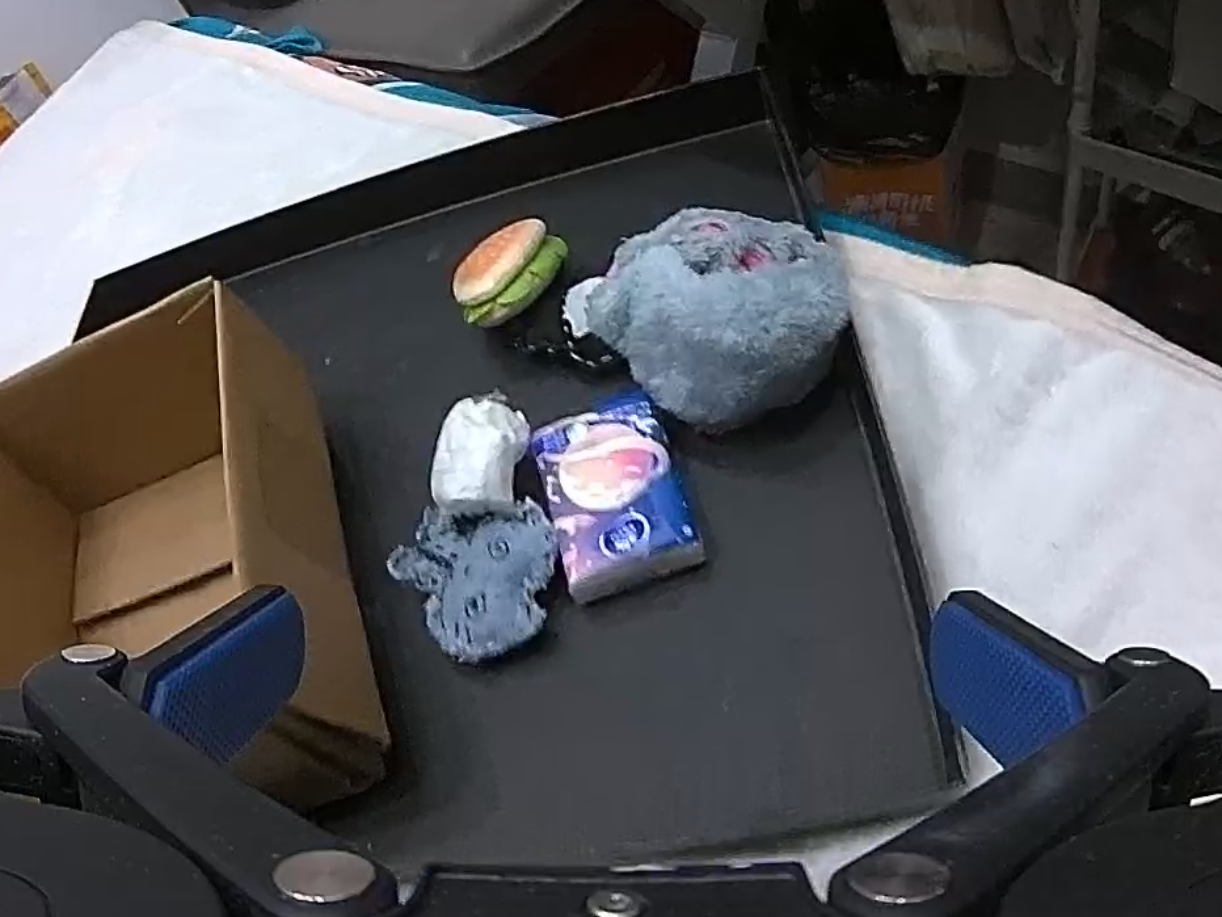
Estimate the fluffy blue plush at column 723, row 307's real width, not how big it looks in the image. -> Maybe 0.087 m.
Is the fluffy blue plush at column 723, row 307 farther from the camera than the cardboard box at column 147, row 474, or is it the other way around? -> The cardboard box is the more distant one.
